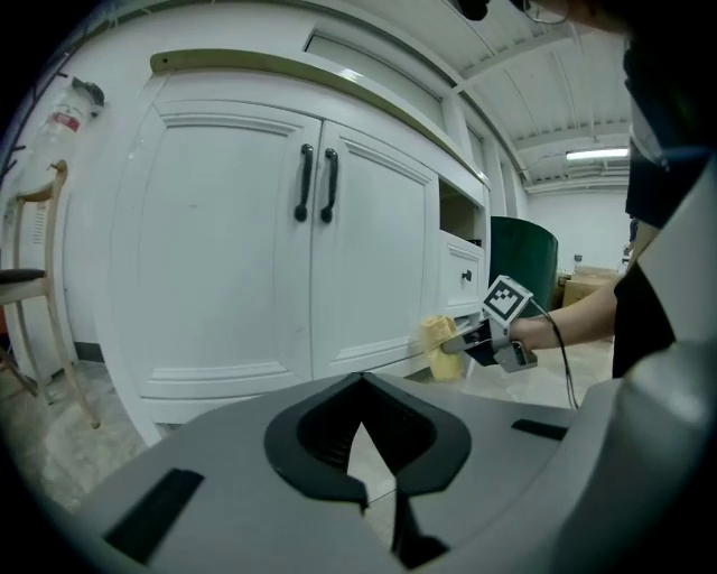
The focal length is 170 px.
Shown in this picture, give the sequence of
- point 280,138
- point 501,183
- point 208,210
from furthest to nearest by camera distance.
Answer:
point 501,183 → point 280,138 → point 208,210

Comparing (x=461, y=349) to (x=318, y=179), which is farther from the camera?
(x=461, y=349)

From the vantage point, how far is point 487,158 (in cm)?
180.8

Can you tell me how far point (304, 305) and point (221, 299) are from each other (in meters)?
0.112

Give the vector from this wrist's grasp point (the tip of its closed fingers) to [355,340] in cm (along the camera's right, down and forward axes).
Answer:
(-1.2, 3.7, 17.7)

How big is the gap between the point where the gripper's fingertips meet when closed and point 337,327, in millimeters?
162

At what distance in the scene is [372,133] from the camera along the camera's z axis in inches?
9.97

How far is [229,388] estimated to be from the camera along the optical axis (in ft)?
0.612

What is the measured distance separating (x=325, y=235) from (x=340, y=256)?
0.038 metres

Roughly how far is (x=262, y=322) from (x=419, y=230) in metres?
0.337

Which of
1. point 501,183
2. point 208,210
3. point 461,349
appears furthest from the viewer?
point 501,183

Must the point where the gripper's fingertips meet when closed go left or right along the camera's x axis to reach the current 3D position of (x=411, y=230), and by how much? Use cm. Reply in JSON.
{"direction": "right", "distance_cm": 10.1}

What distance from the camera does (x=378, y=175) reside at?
27.4cm

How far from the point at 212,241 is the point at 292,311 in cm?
14.1

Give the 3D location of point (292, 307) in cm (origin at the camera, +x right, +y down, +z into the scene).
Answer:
(-9.1, 2.7, 22.8)

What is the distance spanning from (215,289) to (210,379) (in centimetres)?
12.8

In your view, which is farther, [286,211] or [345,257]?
[345,257]

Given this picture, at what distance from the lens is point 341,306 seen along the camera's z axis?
10.46 inches

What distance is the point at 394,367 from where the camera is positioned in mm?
334

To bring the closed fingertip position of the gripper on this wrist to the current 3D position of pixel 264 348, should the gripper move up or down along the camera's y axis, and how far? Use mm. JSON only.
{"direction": "down", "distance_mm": 31}

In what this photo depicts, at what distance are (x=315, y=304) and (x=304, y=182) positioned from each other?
173 mm

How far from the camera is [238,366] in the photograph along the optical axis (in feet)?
0.641

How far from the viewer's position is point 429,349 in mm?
337

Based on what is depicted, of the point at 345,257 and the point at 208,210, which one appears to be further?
the point at 345,257

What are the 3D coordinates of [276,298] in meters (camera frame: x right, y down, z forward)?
(-0.111, 0.014, 0.216)

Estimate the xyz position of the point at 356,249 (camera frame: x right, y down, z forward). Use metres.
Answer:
(-0.002, -0.063, 0.270)

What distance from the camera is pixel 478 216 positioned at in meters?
0.514
